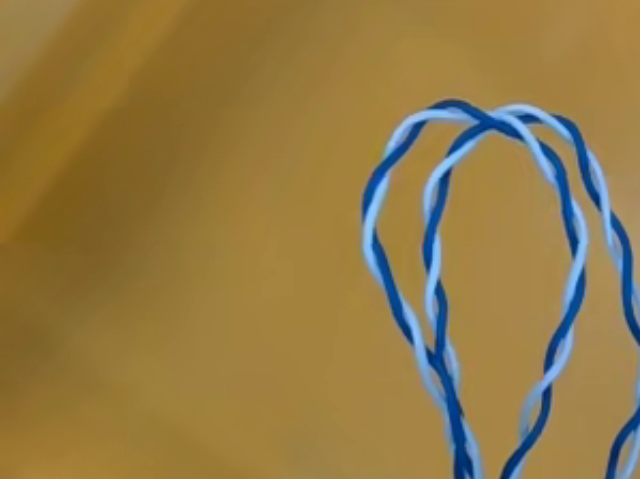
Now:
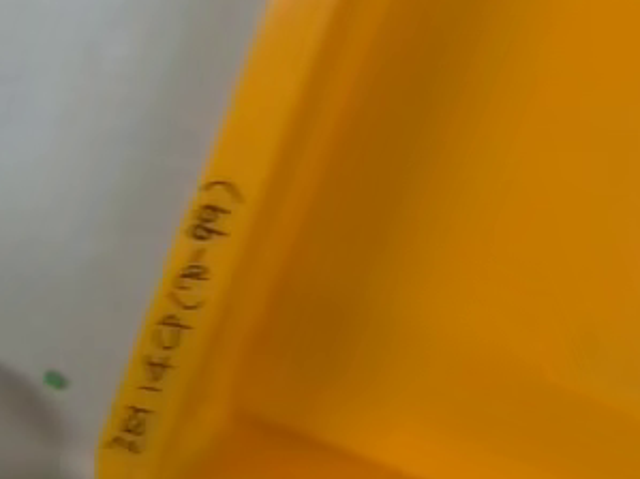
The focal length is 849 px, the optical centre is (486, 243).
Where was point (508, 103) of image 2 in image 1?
[269, 175]
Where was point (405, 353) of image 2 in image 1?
[92, 400]
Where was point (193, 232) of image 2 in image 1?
out of view
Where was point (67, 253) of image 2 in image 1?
out of view
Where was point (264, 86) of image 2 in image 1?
out of view
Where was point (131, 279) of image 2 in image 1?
out of view
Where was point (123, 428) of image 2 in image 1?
out of view
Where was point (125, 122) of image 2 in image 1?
out of view
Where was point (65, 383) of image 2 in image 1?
out of view
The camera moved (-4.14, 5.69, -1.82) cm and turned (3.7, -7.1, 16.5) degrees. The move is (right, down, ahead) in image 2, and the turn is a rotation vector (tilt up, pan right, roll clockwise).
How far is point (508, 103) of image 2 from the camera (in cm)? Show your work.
Same point in image 1: (269, 175)
Lens distortion: small
Without the rotation = (269, 175) rotated by (-3.7, 7.1, -16.5) degrees = (375, 278)
Shift in y = 278 - 103 = 175 px
Pixels from centre = 278 - 243 = 35 px
Depth = (focal length * move down - pixels from centre * move ahead) / shift = (849 * 5.69 - 35 * (-1.82)) / 175 = (4830.81 - (-63.7)) / 175 = 4894.51 / 175 = 28.0 cm
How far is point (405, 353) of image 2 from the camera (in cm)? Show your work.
Same point in image 1: (92, 400)
Lens distortion: small
Without the rotation = (92, 400) rotated by (-3.7, 7.1, -16.5) degrees = (272, 537)
Shift in y = 537 - 353 = 184 px
Pixels from centre = 537 - 243 = 294 px
Depth = (focal length * move down - pixels from centre * move ahead) / shift = (849 * 5.69 - 294 * (-1.82)) / 184 = (4830.81 - (-535.08)) / 184 = 5365.89 / 184 = 29.2 cm
